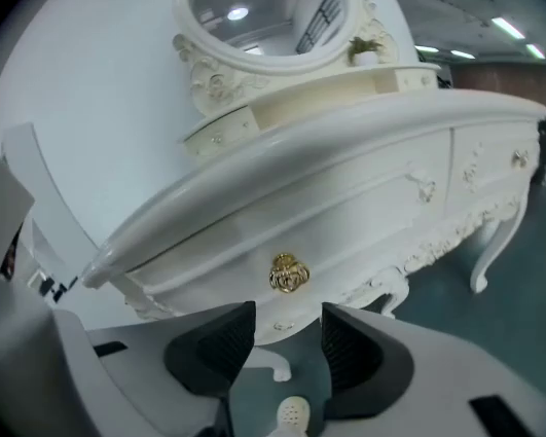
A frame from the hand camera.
Q1. Is distance camera to the surface at (x=146, y=224) smaller than 4 cm? Answer in JSON.
A1. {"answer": false}

Q2. which is nearer, the surface at (x=213, y=149) or the surface at (x=157, y=176)
Answer in JSON.
A2. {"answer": "surface at (x=213, y=149)"}

Q3. What's the distance from my viewpoint to the surface at (x=256, y=121), in centimetres? Answer in JSON.
A3. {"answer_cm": 32.7}

Q4. From this vantage point, how far off is the surface at (x=201, y=105), in centimetres? Answer in JSON.
A4. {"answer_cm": 37.6}

Q5. Where along the depth axis is the surface at (x=314, y=132), counting from the camera, in centimetres? Answer in JSON.
A5. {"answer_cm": 7.0}

